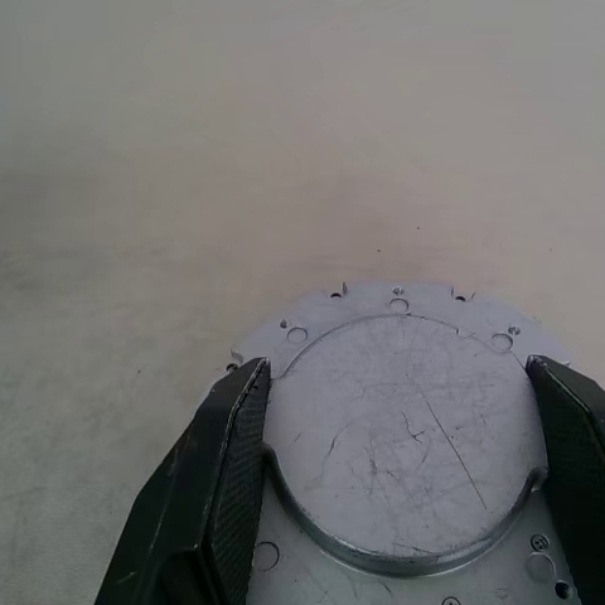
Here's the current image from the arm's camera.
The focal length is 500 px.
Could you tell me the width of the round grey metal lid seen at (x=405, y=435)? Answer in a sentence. The span of the round grey metal lid seen at (x=405, y=435) from edge to edge is 5.3 centimetres.
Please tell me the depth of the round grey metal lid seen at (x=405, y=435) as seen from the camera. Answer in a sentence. The round grey metal lid seen at (x=405, y=435) is at a depth of 9.2 centimetres.
